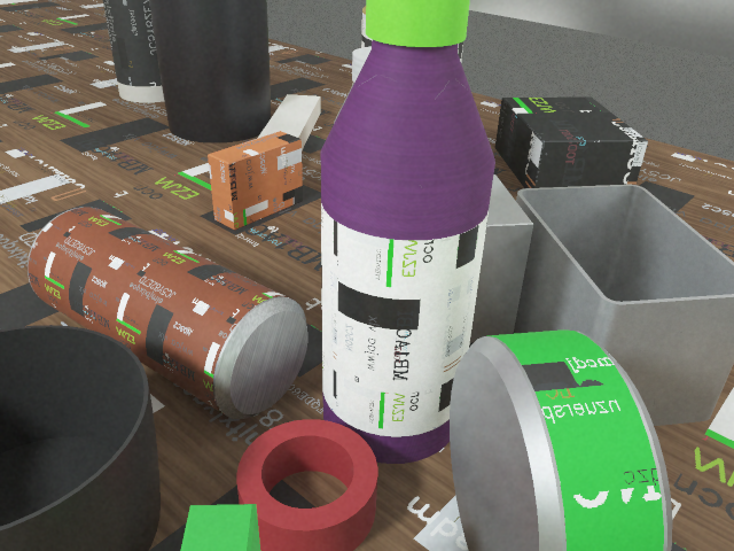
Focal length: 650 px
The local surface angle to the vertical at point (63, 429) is 7°.
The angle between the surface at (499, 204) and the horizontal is 0°.
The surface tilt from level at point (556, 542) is 69°.
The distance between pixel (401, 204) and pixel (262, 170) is 22.9 centimetres.
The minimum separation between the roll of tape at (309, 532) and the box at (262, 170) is 18.9 centimetres.
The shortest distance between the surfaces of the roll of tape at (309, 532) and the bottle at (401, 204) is 0.5 centimetres.
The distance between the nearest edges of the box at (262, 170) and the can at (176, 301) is 7.4 centimetres.
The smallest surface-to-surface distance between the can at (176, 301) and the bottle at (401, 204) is 1.1 centimetres.
